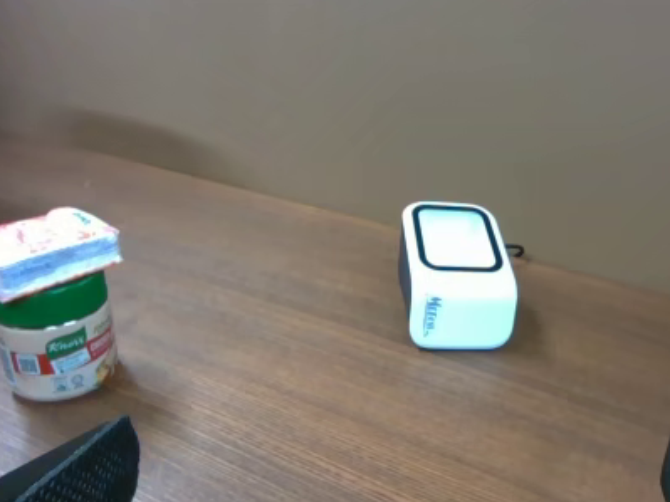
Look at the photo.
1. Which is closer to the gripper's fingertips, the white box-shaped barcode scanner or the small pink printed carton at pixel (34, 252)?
The small pink printed carton
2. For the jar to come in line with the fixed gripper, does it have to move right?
Yes
